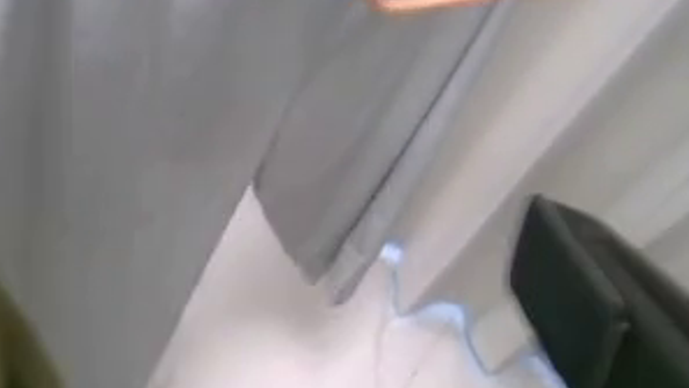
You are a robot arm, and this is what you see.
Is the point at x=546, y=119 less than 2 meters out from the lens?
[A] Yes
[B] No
[A]

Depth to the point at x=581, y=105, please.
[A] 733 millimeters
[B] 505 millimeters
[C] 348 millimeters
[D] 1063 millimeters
[D]

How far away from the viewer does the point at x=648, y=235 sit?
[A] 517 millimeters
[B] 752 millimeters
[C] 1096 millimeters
[C]

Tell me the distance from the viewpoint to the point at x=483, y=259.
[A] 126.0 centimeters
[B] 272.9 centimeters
[A]

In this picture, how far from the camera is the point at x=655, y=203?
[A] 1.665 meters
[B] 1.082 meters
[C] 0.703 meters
[B]

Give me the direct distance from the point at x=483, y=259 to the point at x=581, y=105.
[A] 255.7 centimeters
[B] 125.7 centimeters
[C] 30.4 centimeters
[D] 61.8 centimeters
[C]

